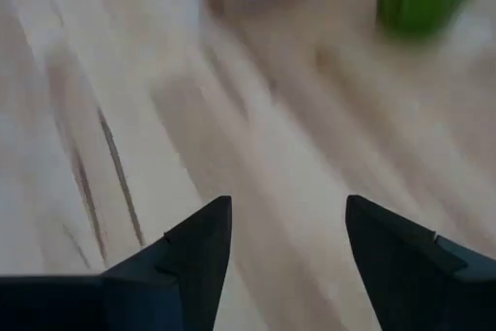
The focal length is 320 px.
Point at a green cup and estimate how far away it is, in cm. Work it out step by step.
Pixel: (417, 5)
Edge pixels: (377, 10), (456, 10)
Size in the image = 456 - 377 = 79 px
Actual size ~ 5.8 cm
Depth = focal length * actual size / size in the image = 320 * 5.8 / 79 = 23.5 cm
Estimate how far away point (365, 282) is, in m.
0.092
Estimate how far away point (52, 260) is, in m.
0.252
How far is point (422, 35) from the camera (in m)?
0.250
